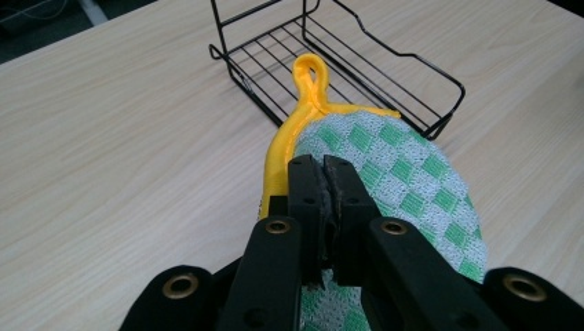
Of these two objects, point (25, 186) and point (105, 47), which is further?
point (105, 47)

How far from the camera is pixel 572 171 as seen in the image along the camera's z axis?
0.275 metres

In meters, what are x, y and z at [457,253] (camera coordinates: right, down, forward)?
(0.070, 0.037, 0.125)

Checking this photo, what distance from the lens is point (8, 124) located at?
1.012 feet

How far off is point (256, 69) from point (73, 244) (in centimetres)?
24.6

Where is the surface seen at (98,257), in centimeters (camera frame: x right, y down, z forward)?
(-15.7, 7.4, 24.1)

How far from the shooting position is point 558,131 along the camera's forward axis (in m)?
0.297

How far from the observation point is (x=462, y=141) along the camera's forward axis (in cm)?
29.3

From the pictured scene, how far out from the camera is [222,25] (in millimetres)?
283

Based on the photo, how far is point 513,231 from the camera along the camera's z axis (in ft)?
0.811

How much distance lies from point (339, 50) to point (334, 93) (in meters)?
0.069

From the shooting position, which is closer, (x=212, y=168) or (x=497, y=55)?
(x=212, y=168)

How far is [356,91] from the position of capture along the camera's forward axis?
326mm

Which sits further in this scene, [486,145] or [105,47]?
[105,47]

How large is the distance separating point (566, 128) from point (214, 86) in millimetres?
369

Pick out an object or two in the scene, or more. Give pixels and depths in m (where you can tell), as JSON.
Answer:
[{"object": "wire rack", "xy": [384, 53]}, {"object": "pot holder", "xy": [405, 179], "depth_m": 0.140}]

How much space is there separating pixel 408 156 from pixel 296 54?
0.820ft

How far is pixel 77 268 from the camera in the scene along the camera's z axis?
23.7 cm
